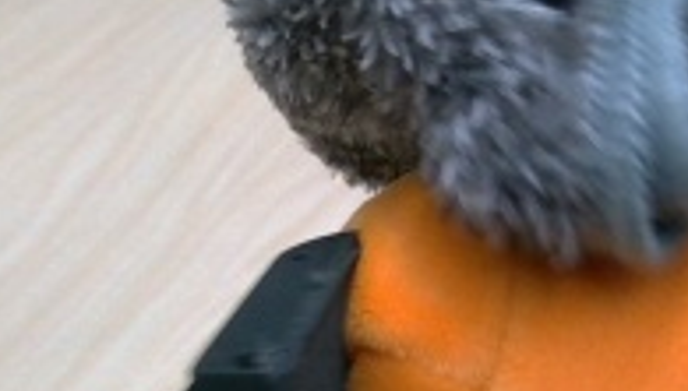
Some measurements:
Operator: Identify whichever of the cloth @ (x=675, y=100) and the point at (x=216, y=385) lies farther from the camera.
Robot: the cloth @ (x=675, y=100)
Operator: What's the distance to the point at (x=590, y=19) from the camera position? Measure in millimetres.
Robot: about 100 millimetres
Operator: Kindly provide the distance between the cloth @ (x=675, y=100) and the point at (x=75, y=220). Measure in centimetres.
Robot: about 28.0 centimetres
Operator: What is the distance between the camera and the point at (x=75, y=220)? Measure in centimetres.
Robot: about 33.0 centimetres
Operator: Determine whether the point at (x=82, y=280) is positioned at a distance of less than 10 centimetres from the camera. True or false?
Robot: false
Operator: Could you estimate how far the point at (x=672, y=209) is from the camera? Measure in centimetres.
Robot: about 9.4 centimetres
